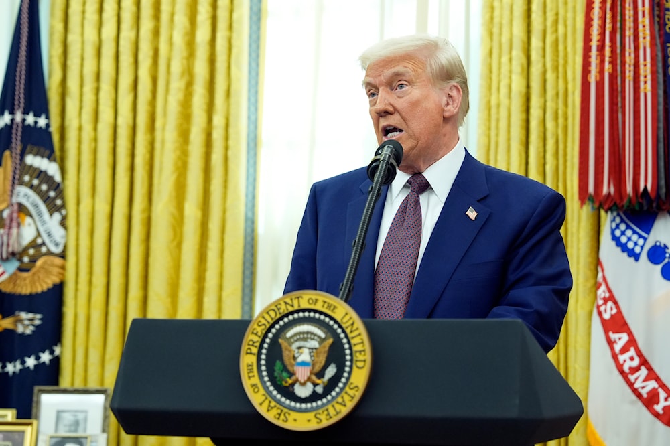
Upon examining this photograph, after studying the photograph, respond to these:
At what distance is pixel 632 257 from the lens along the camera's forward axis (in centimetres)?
323

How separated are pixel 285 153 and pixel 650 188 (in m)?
1.65

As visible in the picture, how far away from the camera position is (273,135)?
3.94 metres

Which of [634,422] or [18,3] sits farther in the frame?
[18,3]

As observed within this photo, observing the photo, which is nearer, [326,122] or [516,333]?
[516,333]

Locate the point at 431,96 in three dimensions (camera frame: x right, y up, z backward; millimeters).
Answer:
(249, 328, -2162)

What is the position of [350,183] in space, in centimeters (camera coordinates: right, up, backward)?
(4, 10, -218)

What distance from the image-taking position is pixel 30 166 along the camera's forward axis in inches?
154

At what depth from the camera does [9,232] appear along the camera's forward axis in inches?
151

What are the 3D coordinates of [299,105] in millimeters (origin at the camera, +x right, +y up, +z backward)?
(-166, 556, -3939)

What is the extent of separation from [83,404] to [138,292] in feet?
1.84

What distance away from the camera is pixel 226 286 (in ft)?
12.4

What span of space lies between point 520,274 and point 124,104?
8.72 feet

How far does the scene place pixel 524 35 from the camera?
3617mm

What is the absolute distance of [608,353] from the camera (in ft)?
10.6

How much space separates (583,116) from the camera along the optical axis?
3246 millimetres

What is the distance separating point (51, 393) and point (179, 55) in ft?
5.36

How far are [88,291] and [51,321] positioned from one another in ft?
0.69

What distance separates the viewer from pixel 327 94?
3.93 meters

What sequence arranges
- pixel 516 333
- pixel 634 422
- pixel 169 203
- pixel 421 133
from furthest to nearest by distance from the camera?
pixel 169 203 > pixel 634 422 > pixel 421 133 > pixel 516 333

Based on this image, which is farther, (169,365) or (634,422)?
(634,422)

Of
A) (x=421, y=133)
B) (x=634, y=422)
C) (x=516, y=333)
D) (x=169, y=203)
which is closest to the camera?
(x=516, y=333)

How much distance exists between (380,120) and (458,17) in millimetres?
1902
